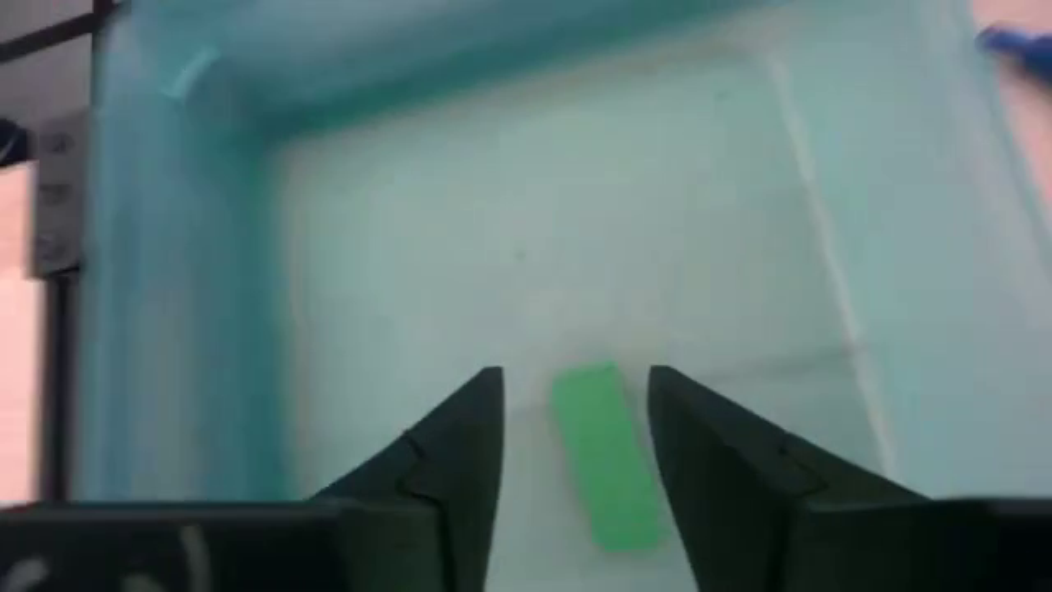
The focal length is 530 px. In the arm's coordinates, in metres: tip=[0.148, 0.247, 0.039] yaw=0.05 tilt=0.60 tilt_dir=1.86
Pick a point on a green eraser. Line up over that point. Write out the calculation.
Green eraser: at (604, 456)
Where the gripper would land: (591, 405)
Error right in the picture ≈ 0.003 m
Error up in the picture ≈ -0.014 m
Picture right, in the arm's axes = (cos(yaw), sin(yaw)) = (cos(0.05), sin(0.05)) = (0.999, 0.050)
Picture up, in the arm's axes = (-sin(yaw), cos(yaw)) = (-0.050, 0.999)
Move = error right * picture right + error up * picture up = 0.003 * (0.999, 0.050) + (-0.014) * (-0.050, 0.999) = (0.004, -0.014) m
Target = tip + move = (0.148, 0.247) + (0.004, -0.014) = (0.152, 0.233) m
Length of the move = sqrt(0.004^2 + (-0.014)^2) = 0.015 m
Already lined up (within 0.02 m)? 0.015 < 0.02, so yes
